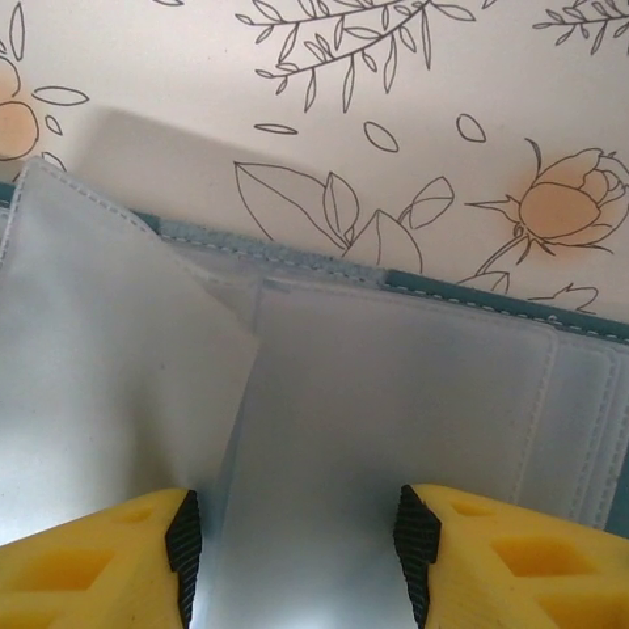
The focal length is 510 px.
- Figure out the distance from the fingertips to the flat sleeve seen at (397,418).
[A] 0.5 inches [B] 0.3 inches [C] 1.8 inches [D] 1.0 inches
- [D] 1.0 inches
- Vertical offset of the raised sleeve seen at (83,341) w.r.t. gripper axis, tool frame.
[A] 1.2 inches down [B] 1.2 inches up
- [B] 1.2 inches up
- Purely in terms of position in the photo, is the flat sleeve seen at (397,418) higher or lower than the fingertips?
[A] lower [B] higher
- [B] higher
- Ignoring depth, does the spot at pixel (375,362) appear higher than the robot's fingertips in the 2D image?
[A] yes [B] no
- [A] yes
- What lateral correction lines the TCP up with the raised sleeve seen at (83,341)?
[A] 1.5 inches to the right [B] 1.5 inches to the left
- [B] 1.5 inches to the left
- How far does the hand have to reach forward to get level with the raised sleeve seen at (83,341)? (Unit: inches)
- 0.3 inches.
